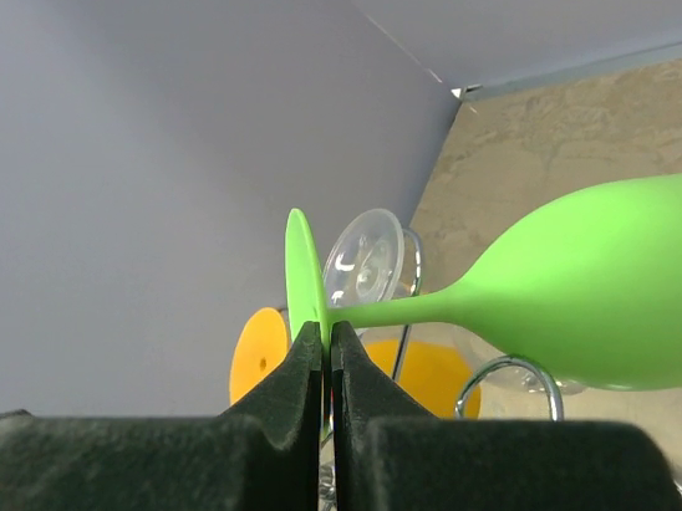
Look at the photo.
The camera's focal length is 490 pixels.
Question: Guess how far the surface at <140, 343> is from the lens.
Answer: 0.658 meters

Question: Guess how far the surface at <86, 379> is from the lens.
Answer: 0.630 meters

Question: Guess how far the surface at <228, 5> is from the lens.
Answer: 0.667 meters

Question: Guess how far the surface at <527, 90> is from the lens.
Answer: 0.730 meters

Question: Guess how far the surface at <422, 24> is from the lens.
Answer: 0.750 meters

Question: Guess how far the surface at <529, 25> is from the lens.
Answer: 0.660 meters

